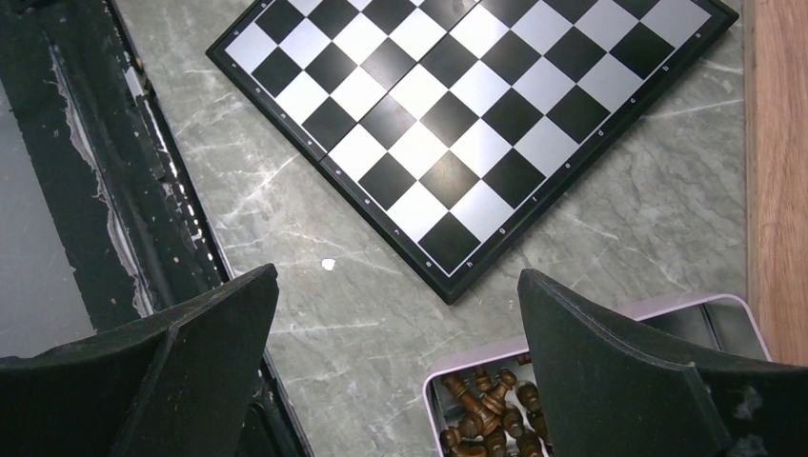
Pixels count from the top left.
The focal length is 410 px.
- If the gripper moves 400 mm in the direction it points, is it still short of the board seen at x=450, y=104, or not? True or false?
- false
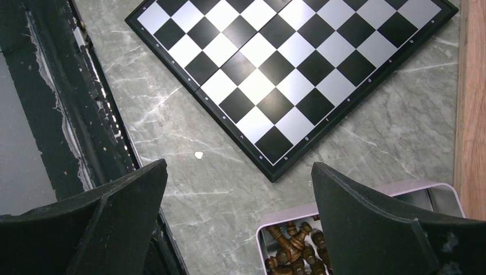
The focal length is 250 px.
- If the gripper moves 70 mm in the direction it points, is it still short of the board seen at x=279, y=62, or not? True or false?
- true
